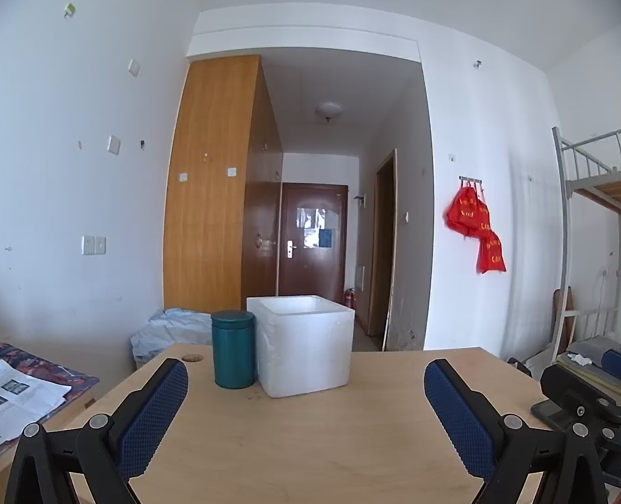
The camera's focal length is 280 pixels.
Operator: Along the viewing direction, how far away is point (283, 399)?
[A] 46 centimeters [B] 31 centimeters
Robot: [A] 46 centimeters
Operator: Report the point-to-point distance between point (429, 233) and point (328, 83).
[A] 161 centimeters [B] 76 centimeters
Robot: [A] 161 centimeters
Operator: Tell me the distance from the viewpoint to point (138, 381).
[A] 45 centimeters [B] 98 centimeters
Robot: [A] 45 centimeters
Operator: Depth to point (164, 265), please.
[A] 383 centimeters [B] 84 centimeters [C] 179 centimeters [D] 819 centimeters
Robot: [C] 179 centimeters
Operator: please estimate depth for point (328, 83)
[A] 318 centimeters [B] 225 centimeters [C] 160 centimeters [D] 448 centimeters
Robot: [B] 225 centimeters
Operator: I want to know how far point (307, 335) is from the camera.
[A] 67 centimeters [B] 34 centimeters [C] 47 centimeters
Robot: [C] 47 centimeters
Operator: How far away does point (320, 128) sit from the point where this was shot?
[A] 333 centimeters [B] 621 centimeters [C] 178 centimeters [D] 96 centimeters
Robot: [A] 333 centimeters
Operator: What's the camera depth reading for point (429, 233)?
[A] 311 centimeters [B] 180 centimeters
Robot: [B] 180 centimeters
